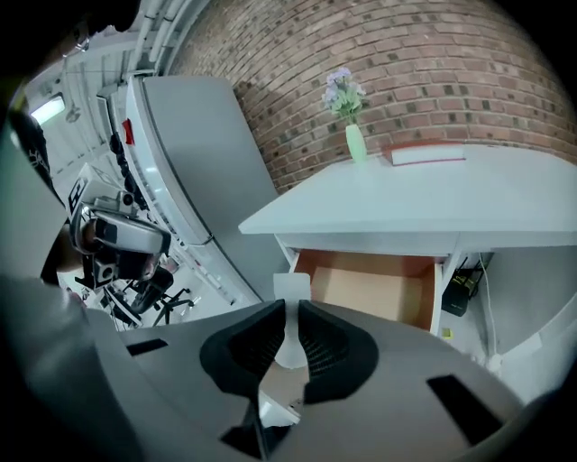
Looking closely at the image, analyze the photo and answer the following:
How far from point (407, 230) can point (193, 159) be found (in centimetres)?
71.4

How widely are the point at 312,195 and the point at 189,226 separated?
50.2 centimetres

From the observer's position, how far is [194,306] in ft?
3.778

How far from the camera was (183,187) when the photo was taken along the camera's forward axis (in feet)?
1.477

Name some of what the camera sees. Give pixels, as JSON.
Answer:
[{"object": "brick wall", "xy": [433, 63]}]

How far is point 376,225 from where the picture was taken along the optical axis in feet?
0.386

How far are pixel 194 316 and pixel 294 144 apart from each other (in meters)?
1.703

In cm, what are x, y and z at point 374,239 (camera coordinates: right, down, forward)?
(13.2, 1.3, 19.0)

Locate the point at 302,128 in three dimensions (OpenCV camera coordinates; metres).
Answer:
(0.071, -0.565, 0.639)

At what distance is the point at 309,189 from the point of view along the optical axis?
0.320 metres

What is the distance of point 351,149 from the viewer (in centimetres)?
41.5

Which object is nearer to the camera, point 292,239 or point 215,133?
point 292,239

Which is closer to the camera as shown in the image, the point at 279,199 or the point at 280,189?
the point at 279,199

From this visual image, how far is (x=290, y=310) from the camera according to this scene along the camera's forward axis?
110 mm

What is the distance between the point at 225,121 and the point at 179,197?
49.8cm

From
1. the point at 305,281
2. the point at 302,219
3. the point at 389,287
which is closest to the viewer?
the point at 305,281

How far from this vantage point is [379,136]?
1.592 feet

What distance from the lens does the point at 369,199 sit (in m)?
0.163
